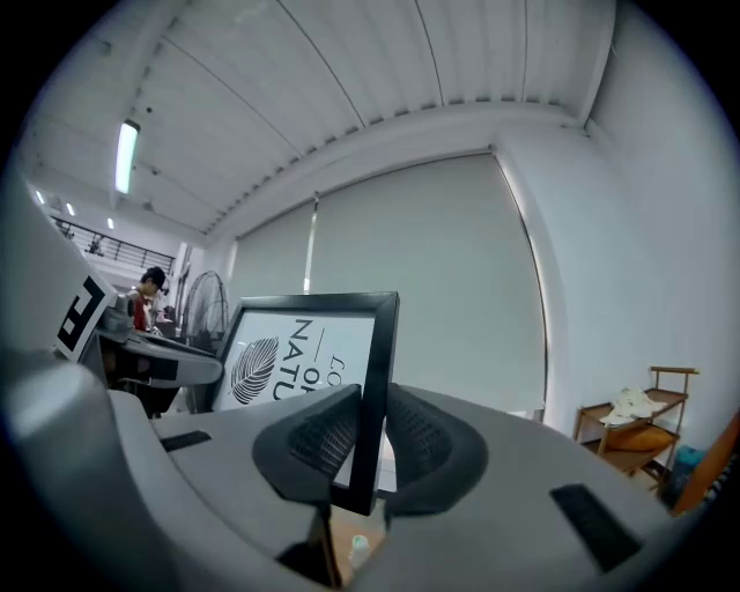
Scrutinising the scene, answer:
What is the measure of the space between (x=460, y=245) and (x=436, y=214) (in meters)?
0.352

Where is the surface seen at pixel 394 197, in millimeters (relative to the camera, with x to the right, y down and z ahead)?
(216, -940, 1542)

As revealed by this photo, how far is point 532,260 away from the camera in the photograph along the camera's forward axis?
1003 mm

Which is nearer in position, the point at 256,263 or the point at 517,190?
the point at 517,190

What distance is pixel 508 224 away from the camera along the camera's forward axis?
1.111m

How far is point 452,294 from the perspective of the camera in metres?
1.192

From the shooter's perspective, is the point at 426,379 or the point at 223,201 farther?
the point at 223,201

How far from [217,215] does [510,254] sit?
14.309 feet

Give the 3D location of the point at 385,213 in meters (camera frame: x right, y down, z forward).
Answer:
(0.124, -0.765, 1.542)

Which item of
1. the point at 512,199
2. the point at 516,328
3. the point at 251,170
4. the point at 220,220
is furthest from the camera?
the point at 220,220

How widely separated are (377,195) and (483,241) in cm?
108.6

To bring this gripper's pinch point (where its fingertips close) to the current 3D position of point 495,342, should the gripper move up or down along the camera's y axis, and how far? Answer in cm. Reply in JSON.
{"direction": "down", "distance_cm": 26.8}

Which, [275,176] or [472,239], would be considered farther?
[275,176]

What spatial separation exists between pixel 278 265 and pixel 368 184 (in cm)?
143.8

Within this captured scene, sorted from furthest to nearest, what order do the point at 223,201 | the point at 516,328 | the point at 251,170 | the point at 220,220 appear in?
the point at 220,220, the point at 223,201, the point at 251,170, the point at 516,328

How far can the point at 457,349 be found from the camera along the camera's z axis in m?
1.107

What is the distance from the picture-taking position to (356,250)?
158.0 centimetres

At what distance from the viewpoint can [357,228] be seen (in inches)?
64.08

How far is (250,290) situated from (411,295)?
2.226 meters

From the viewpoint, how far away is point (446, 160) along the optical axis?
1411mm

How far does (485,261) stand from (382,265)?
803 millimetres

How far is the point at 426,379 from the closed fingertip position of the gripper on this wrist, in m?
1.234

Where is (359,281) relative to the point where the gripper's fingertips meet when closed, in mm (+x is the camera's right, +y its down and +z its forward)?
(-108, -171, 1397)

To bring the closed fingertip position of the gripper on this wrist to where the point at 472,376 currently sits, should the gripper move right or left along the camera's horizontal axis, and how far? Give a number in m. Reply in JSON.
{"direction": "right", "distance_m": 0.683}

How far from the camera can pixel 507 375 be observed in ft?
3.084

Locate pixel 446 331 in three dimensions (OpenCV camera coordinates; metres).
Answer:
(0.522, 0.253, 1.159)

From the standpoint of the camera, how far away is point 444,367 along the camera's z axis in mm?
1114
